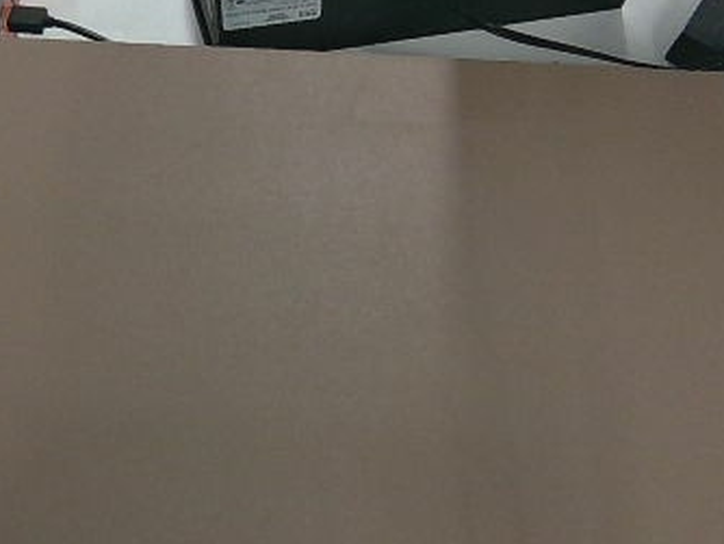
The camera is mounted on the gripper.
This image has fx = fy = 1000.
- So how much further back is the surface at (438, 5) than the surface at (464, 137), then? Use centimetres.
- That's about 10.2 cm.
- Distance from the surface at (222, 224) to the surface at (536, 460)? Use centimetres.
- I get 14.5 cm.
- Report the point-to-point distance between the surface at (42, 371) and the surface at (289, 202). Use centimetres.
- Best guess: 11.1 cm.
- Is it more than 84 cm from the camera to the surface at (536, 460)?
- No.
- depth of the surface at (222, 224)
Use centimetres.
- 38.7 cm from the camera.
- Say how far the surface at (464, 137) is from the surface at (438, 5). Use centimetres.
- Just about 13.1 cm.
